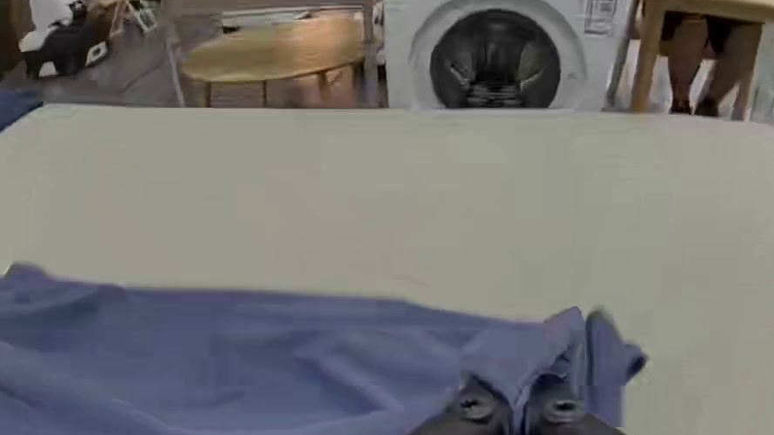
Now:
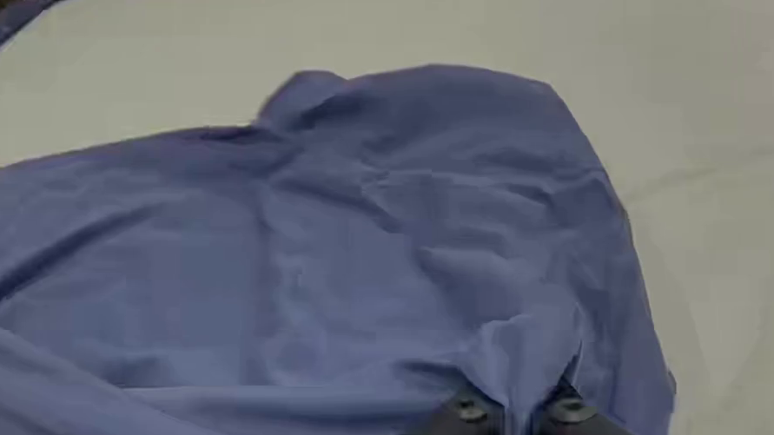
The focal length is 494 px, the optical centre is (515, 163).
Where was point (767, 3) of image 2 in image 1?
out of view
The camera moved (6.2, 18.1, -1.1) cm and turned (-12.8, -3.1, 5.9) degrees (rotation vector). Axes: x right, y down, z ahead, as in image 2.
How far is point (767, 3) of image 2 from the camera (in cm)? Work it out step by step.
Same point in image 1: out of view, so can't triangulate
Depth by eye ≈ 47.0 cm
